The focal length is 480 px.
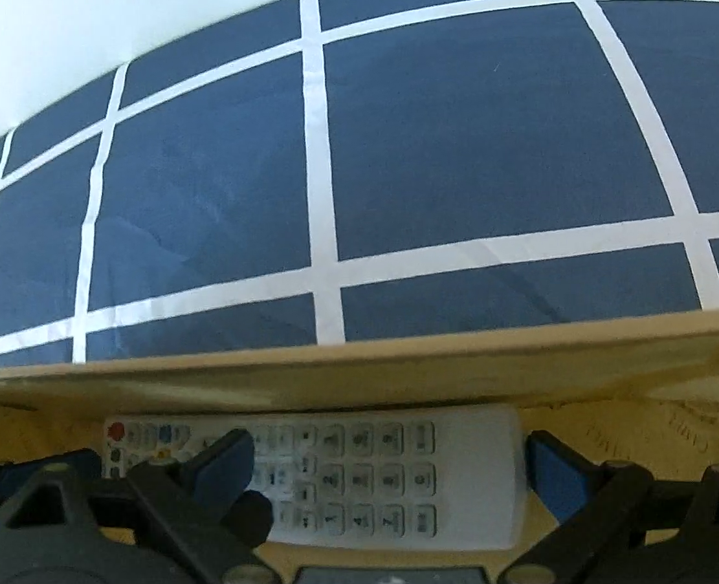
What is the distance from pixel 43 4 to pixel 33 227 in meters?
0.169

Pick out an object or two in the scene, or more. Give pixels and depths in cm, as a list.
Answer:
- box (459, 357): 7.2 cm
- remote (395, 480): 12.9 cm

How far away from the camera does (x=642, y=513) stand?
0.072 m

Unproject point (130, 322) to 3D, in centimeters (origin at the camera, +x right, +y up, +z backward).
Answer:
(-12.4, -1.5, -23.8)

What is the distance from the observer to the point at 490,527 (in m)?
0.118

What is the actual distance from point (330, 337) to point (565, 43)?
188mm

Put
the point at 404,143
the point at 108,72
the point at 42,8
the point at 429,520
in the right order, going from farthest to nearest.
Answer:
1. the point at 108,72
2. the point at 42,8
3. the point at 404,143
4. the point at 429,520

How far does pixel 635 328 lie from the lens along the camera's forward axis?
59mm

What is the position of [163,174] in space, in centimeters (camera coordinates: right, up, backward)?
(-11.6, 7.0, -26.2)

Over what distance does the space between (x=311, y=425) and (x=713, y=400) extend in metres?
0.142

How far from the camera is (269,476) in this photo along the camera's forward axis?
5.50 inches

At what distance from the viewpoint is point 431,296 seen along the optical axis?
191mm

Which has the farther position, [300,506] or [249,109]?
[249,109]

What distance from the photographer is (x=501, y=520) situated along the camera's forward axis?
0.385 feet

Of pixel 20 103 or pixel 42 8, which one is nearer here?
pixel 42 8

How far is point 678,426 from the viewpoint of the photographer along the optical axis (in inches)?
5.57

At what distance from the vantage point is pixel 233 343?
8.41 inches
